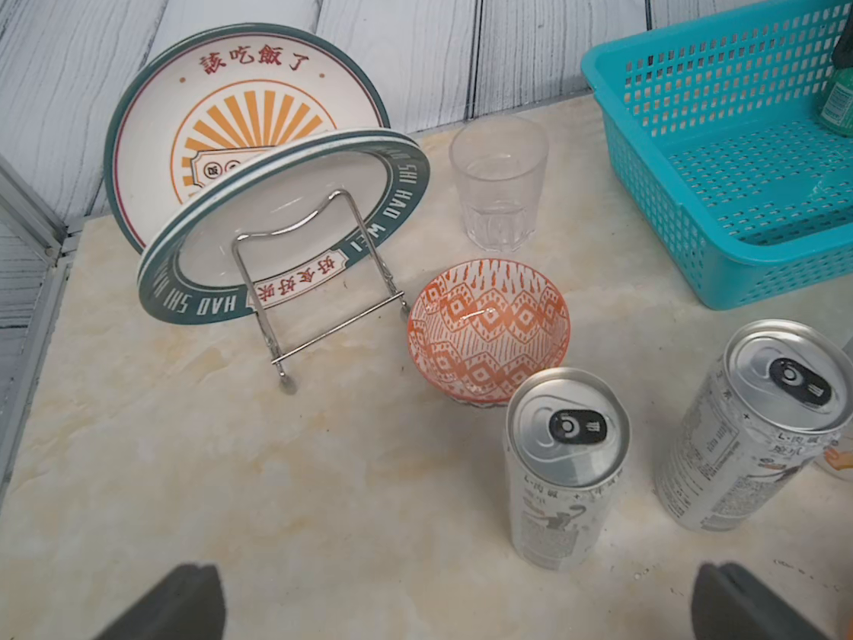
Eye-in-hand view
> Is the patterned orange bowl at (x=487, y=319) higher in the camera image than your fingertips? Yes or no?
Yes.
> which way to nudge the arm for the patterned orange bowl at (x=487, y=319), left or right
The patterned orange bowl at (x=487, y=319)? right.
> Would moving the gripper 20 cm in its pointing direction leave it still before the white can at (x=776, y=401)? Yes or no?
no
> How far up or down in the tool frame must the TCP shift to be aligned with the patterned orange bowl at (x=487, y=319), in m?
Move the gripper 0.117 m down.
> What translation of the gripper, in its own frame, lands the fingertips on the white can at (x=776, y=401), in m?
You'd move 0.143 m to the right, 0.051 m down and 0.112 m forward.
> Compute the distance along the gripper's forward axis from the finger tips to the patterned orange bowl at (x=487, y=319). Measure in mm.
Around 289 mm to go.
